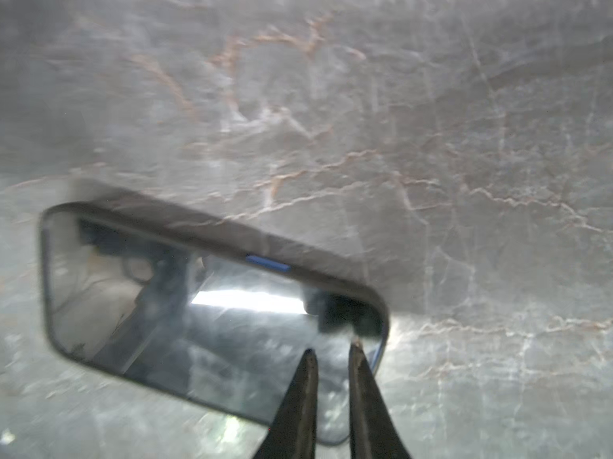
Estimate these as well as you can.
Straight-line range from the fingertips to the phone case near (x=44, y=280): 15 centimetres.
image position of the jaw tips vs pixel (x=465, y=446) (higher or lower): Higher.
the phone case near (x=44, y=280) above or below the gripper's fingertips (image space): Above.
